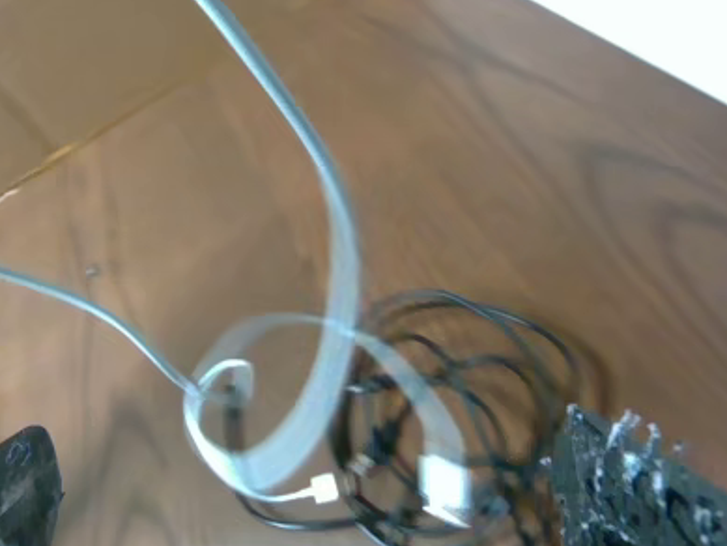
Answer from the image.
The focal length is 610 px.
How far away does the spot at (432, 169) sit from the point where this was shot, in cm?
58.1
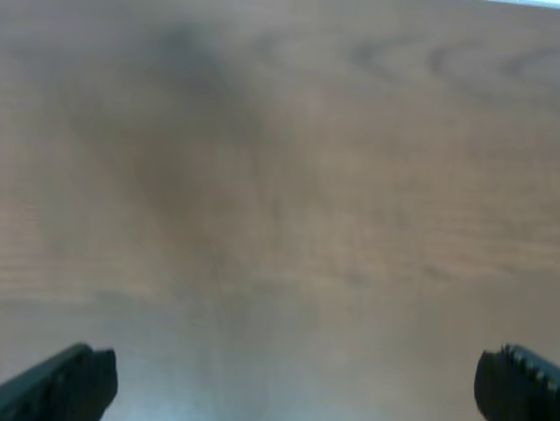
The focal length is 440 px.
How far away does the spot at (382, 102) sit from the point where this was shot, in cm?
47.5
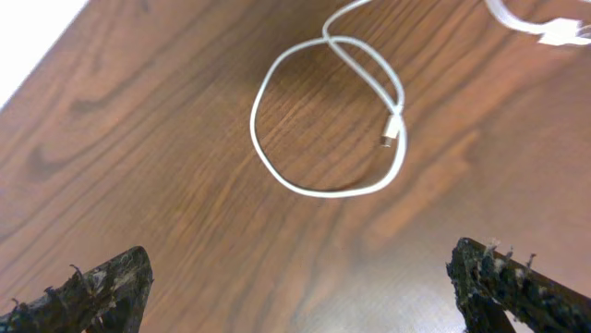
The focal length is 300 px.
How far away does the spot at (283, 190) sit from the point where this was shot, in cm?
24.4
